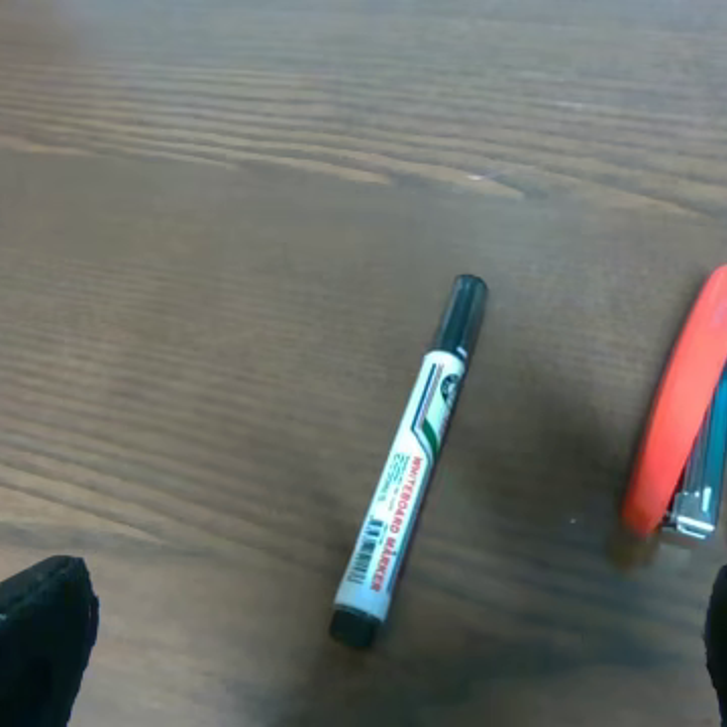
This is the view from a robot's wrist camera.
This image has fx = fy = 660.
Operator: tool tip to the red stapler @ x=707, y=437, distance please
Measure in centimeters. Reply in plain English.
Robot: Right now, the red stapler @ x=707, y=437 is 15.1cm from the gripper tips.
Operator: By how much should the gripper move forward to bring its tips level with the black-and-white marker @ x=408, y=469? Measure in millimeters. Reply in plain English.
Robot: Along the gripper's pointing direction, the black-and-white marker @ x=408, y=469 lies ahead of the fingertips by 102mm.
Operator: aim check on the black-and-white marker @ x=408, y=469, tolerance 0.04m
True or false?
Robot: False
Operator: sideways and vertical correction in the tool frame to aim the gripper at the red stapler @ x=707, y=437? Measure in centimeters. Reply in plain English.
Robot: In the end effector's frame, pointing the fingers straight at the red stapler @ x=707, y=437 calls for a shift of 10.0cm to the right and 4.0cm down.
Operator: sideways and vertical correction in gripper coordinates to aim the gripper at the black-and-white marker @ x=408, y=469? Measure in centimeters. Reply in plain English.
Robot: To center the black-and-white marker @ x=408, y=469 on the tool axis, the gripper moves 0.6cm to the right and 5.0cm down.
